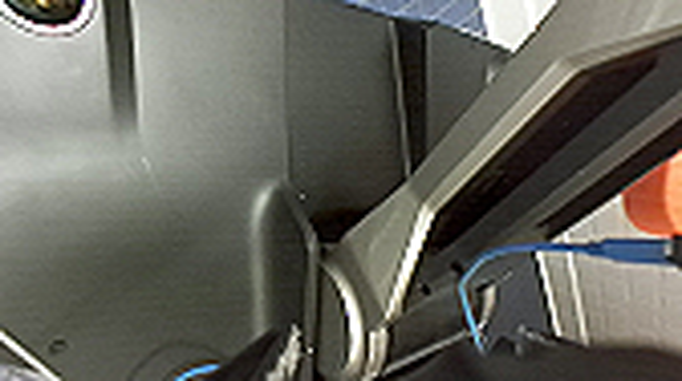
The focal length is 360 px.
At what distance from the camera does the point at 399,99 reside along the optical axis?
1.517 feet

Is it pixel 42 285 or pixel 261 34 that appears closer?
pixel 42 285

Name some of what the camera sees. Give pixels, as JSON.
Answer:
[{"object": "sponge", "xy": [655, 196]}]

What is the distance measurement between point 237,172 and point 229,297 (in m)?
0.106

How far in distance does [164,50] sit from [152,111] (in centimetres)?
4.7

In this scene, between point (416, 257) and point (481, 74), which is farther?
point (481, 74)

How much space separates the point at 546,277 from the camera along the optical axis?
1.405 metres

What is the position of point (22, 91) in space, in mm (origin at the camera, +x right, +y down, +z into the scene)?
(-196, -68, 225)

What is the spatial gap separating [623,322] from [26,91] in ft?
5.356

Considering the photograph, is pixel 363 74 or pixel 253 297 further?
pixel 363 74

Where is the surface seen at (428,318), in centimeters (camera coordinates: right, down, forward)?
(8.0, 10.3, 31.7)

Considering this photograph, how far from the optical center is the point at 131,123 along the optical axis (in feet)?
0.857

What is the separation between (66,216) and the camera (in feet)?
0.788

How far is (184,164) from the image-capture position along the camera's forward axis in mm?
282

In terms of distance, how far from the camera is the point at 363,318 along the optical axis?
282 millimetres

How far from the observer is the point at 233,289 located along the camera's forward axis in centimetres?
30.6

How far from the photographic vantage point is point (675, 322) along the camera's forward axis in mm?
1089

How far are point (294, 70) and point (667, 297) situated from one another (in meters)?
1.297
